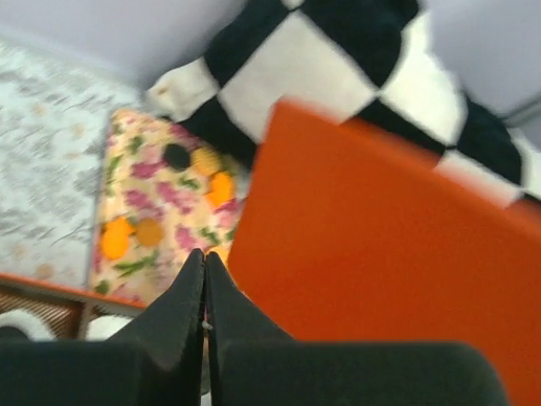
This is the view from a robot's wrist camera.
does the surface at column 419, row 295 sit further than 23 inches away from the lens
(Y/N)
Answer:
N
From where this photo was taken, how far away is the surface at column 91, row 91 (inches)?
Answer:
25.0
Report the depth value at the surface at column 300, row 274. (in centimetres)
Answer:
30.1
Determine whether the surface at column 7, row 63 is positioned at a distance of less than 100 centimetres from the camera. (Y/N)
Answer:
Y
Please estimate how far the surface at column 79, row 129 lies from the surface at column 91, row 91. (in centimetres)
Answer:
7.3
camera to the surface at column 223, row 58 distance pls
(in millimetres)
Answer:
610
